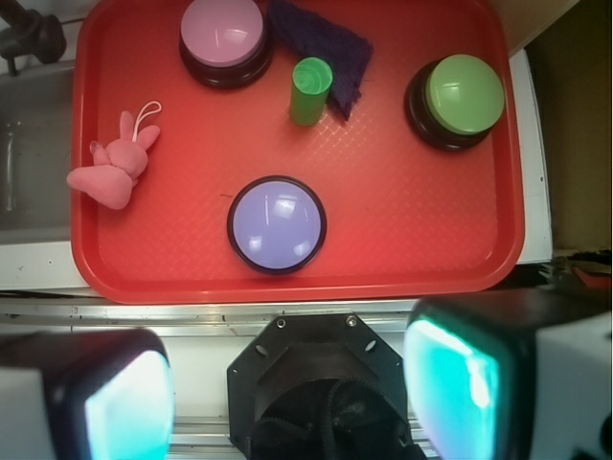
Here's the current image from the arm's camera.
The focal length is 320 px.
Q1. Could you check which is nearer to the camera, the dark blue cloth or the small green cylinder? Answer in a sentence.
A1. The closer one is the small green cylinder.

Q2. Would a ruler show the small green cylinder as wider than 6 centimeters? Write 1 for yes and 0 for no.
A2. 0

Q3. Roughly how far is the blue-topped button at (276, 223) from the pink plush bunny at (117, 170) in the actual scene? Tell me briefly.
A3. Around 14.3 centimeters, point to point.

